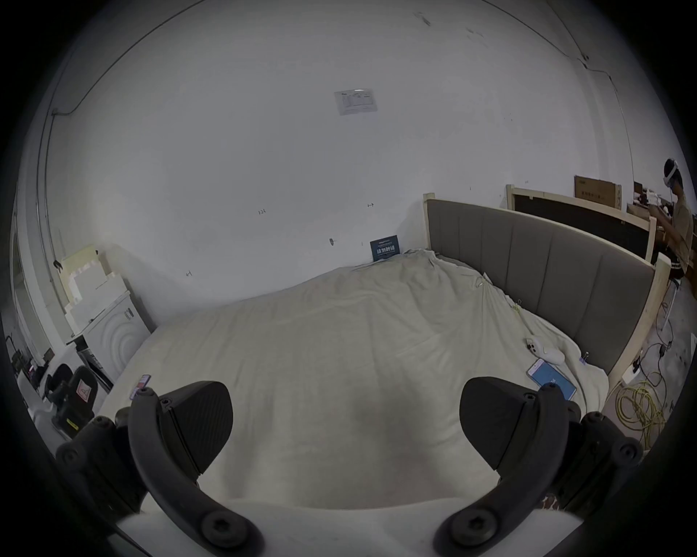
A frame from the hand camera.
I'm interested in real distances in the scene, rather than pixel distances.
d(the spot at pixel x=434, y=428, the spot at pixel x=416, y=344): 25.9 cm
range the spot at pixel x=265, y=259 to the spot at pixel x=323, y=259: 34.9 cm
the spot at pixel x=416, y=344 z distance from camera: 56.7 cm
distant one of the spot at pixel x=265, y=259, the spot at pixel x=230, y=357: The spot at pixel x=265, y=259
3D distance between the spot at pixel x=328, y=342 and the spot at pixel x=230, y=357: 40.1 cm
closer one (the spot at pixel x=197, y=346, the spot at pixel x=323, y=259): The spot at pixel x=197, y=346
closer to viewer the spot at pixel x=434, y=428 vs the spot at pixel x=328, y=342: The spot at pixel x=434, y=428
